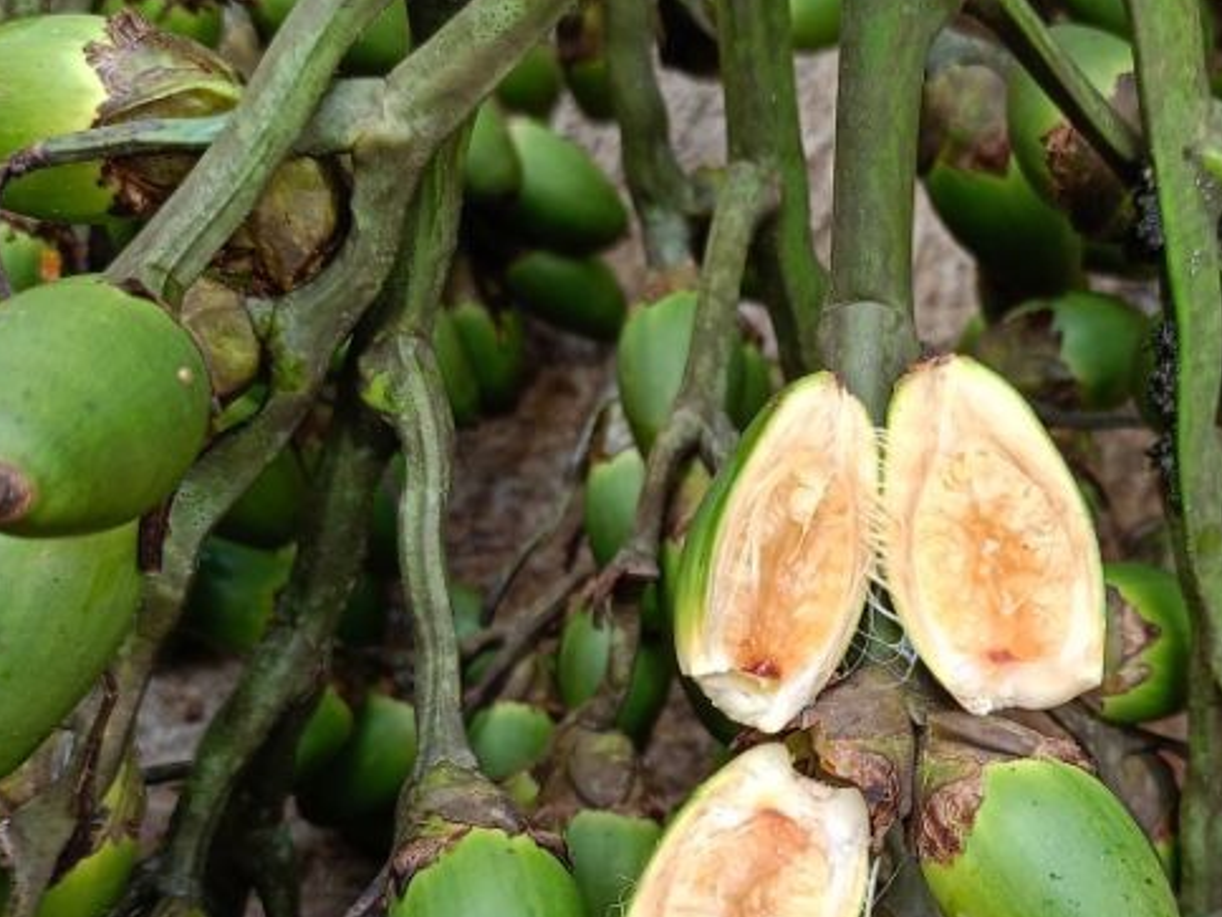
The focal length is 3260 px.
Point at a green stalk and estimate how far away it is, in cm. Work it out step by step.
Location: (281, 655)
Endpoints: (170, 893), (367, 428)
Apparent span = √((367 - 170)² + (893 - 428)²) = 505 px
True span ≈ 7.6 cm
Depth = focal length × true span / apparent span = 3260 × 7.6 / 505 = 49.1 cm
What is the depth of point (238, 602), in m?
0.543
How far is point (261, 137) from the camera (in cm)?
42.3
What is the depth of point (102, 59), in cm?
42.8
